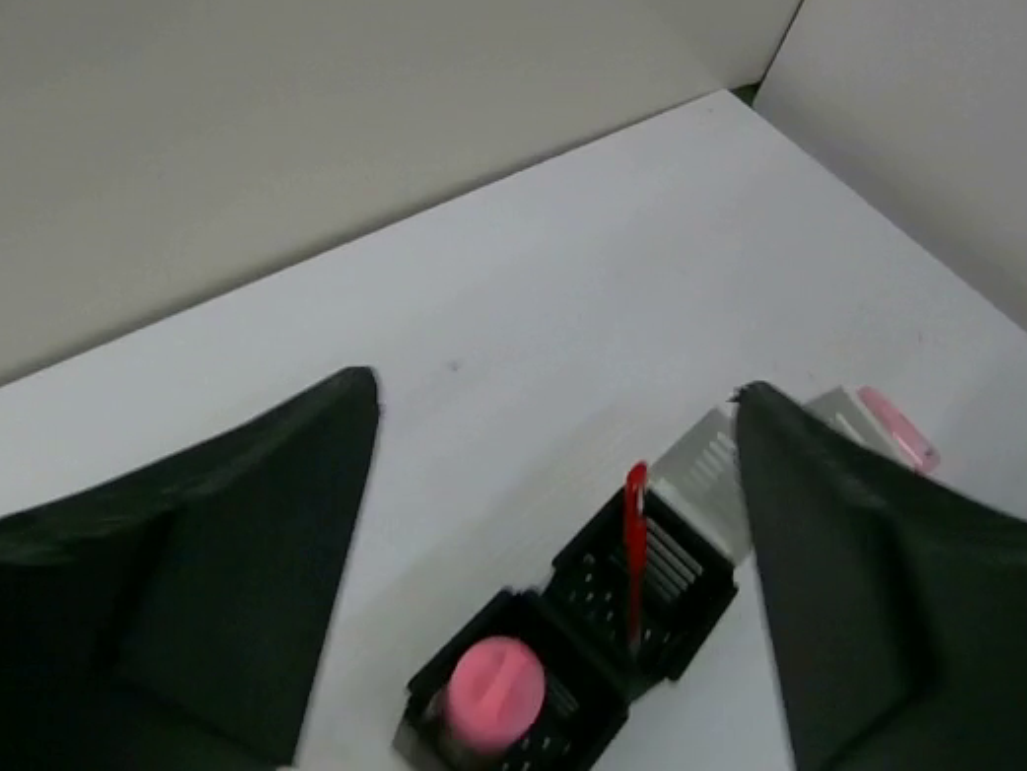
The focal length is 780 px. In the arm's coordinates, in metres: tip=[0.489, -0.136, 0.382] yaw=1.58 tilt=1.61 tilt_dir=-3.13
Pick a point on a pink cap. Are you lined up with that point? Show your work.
Pink cap: at (493, 702)
Spot straight below the gripper: (424, 729)
Gap right in the image ≈ 0.026 m
Gap up in the image ≈ 0.006 m
Image right, in the arm's axes = (cos(yaw), sin(yaw)) = (cos(1.58), sin(1.58)) = (-0.009, 1.000)
Image up, in the arm's axes = (-sin(yaw), cos(yaw)) = (-1.000, -0.009)
Move = gap right × image right + gap up × image up = 0.026 × (-0.009, 1.000) + 0.006 × (-1.000, -0.009) = (-0.006, 0.026) m
Goal = tip + move = (0.489, -0.136) + (-0.006, 0.026) = (0.483, -0.110) m
Distance to move = √((-0.006)² + 0.026²) = 0.027 m
Lined up (within 0.02 m)? 0.027 ≥ 0.02, so no
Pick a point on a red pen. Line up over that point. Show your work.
Red pen: at (633, 495)
Spot straight below the gripper: (424, 729)
Gap right in the image ≈ 0.098 m
Gap up in the image ≈ 0.122 m
Image right, in the arm's axes = (cos(yaw), sin(yaw)) = (cos(1.58), sin(1.58)) = (-0.009, 1.000)
Image up, in the arm's axes = (-sin(yaw), cos(yaw)) = (-1.000, -0.009)
Move = gap right × image right + gap up × image up = 0.098 × (-0.009, 1.000) + 0.122 × (-1.000, -0.009) = (-0.123, 0.097) m
Goal = tip + move = (0.489, -0.136) + (-0.123, 0.097) = (0.366, -0.039) m
Distance to move = √((-0.123)² + 0.097²) = 0.157 m
Lined up to begin with (within 0.02 m)? 0.157 ≥ 0.02, so no
